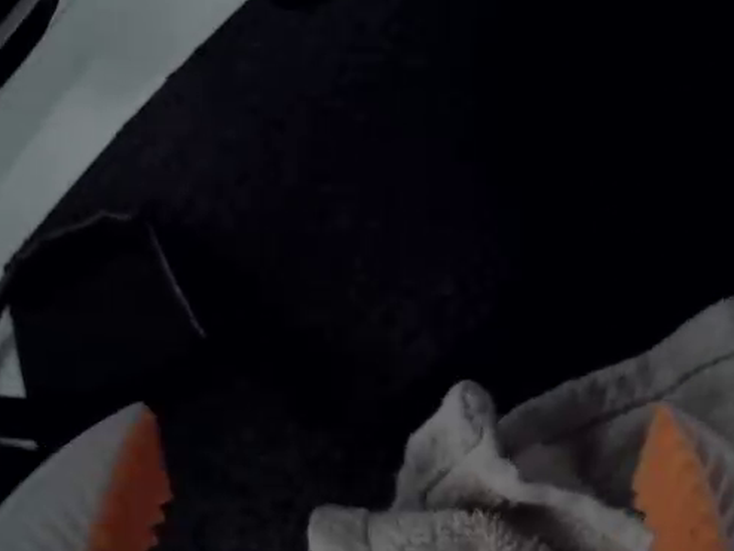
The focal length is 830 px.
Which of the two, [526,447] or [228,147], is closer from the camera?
[526,447]

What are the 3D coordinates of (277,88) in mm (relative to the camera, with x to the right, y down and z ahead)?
(-38, -79, 340)

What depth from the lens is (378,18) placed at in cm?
31.7

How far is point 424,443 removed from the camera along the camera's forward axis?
19.6cm

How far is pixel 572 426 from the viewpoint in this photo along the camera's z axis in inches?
7.97

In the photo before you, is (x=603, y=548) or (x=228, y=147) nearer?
(x=603, y=548)

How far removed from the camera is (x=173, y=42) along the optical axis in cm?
41.6

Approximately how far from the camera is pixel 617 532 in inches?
6.32

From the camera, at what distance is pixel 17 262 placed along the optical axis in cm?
40.7

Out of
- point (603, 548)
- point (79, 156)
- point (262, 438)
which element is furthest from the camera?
point (79, 156)

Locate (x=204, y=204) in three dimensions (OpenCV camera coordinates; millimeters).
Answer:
(-70, -31, 347)

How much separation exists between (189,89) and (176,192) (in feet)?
0.180

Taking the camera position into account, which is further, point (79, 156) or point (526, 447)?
point (79, 156)

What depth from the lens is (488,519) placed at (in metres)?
0.166

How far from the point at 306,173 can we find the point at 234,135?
5.1 centimetres

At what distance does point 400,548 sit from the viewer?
16.7cm

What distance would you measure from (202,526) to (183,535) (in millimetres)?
12

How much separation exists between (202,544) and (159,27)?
11.12 inches

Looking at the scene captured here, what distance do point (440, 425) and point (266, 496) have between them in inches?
4.52

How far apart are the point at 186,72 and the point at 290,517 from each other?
22.2cm

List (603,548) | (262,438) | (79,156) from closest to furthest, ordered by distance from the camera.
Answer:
(603,548) < (262,438) < (79,156)

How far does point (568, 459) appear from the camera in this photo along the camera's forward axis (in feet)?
0.637

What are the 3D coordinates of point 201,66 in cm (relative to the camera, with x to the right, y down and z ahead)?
(-8.0, -10.1, 37.8)
